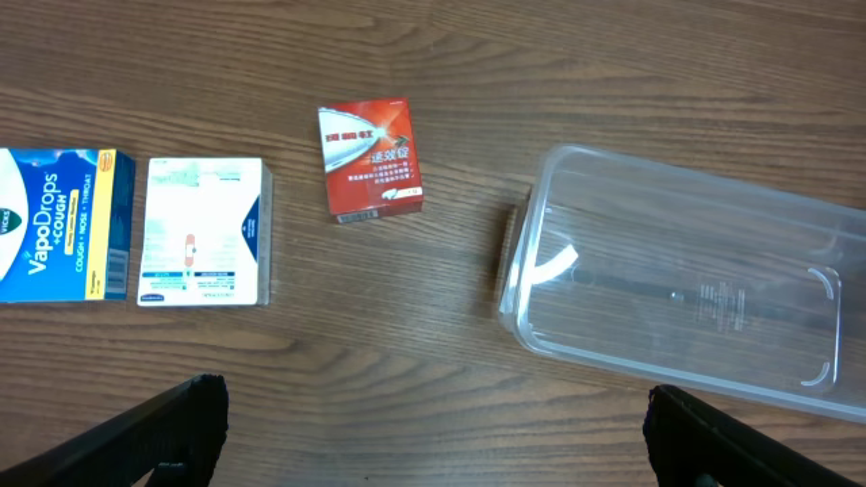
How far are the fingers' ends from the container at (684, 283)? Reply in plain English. The Euclidean distance from the gripper fingertips to the container at (684, 283) is 34.9 cm.
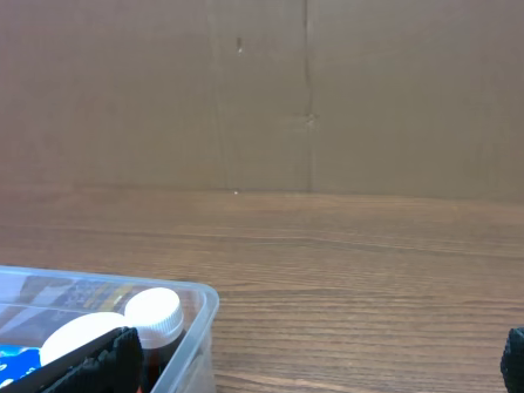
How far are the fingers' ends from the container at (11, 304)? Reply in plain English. The Euclidean distance from the gripper fingertips to the container at (11, 304) is 31.3 cm.
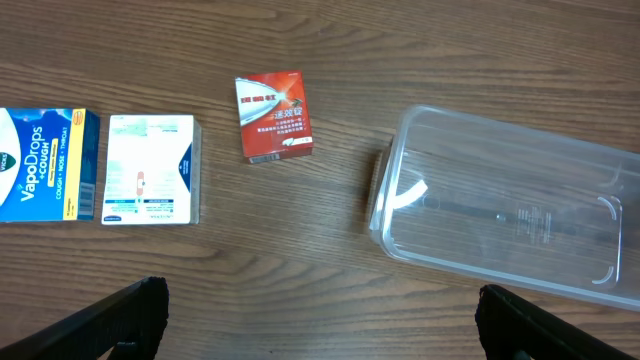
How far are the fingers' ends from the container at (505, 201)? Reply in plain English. The Euclidean distance from the gripper fingertips to the container at (505, 201) is 35.0 cm.
